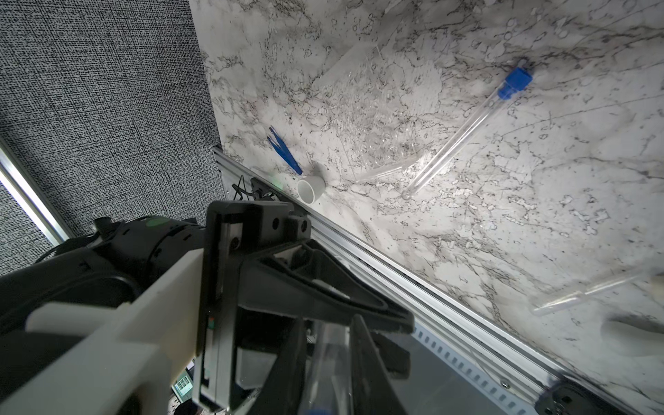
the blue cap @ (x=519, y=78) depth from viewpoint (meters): 0.179
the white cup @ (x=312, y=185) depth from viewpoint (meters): 0.382
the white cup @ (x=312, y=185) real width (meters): 0.052
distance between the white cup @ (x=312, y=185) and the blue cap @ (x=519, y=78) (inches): 10.7
